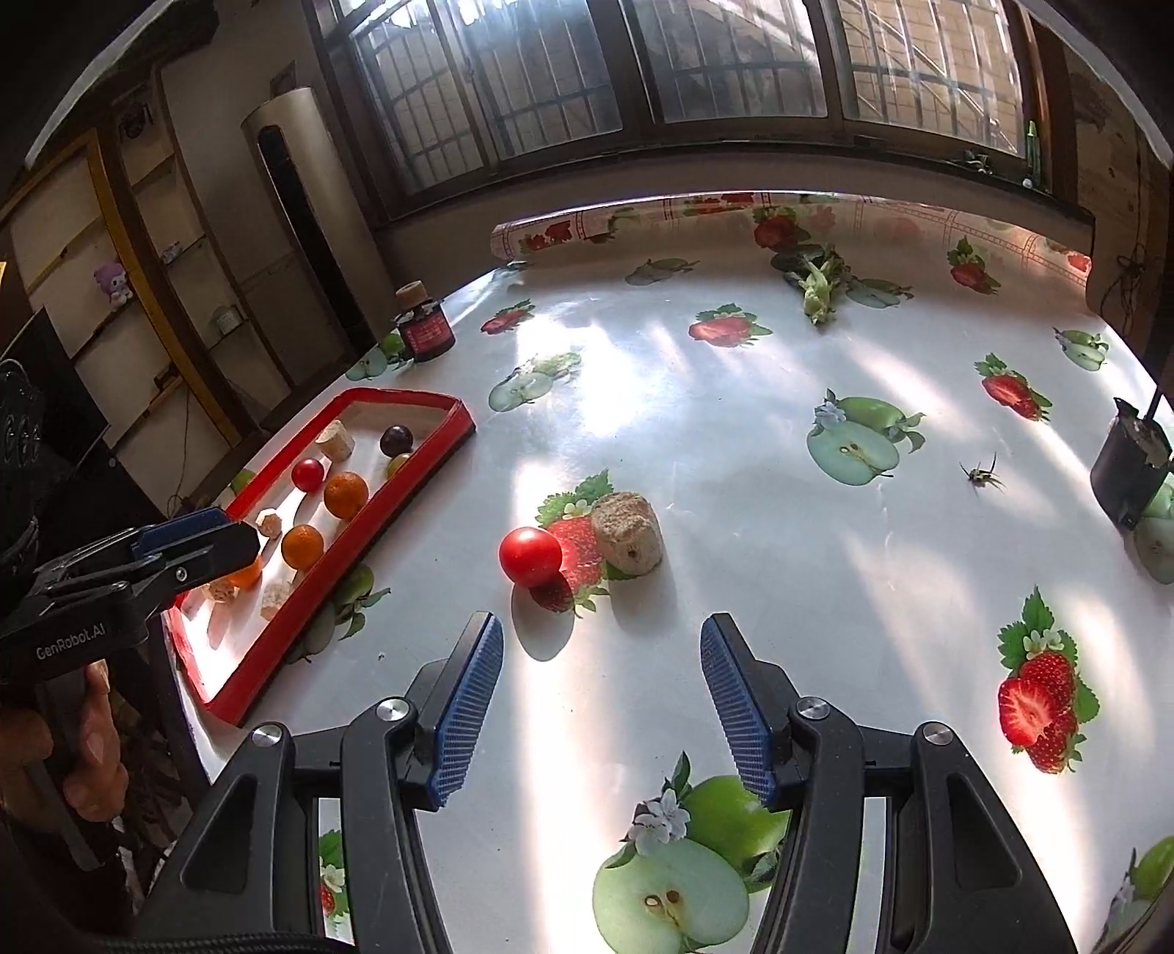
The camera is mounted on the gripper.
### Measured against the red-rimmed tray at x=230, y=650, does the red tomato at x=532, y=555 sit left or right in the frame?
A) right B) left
A)

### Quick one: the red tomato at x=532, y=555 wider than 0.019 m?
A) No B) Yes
B)

